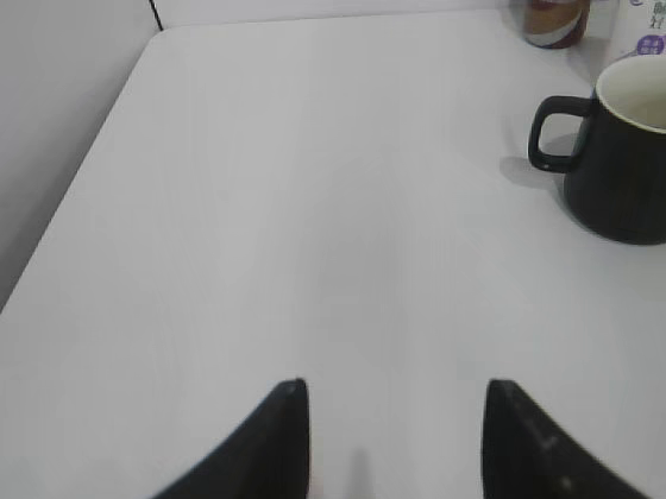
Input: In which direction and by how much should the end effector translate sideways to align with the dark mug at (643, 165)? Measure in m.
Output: It comes to 0.147 m to the right.
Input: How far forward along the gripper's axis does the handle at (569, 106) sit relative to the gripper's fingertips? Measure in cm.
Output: Still 27.7 cm.
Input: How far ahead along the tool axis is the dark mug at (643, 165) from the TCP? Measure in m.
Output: Still 0.236 m.
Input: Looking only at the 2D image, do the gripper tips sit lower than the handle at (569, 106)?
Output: Yes.
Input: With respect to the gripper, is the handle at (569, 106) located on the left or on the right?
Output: Pretty sure it's right.
